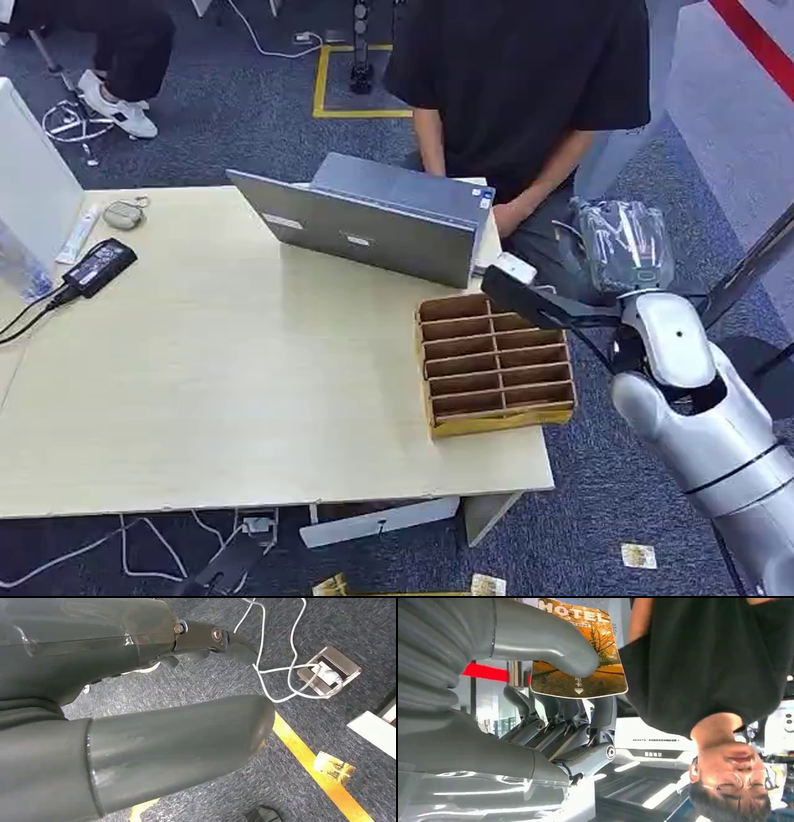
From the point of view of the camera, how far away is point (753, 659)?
0.493 metres

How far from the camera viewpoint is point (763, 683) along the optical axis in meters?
0.500

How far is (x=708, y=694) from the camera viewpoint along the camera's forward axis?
525 millimetres

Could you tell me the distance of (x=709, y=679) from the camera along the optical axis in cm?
51.8

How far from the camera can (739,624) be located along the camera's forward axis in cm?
48.6
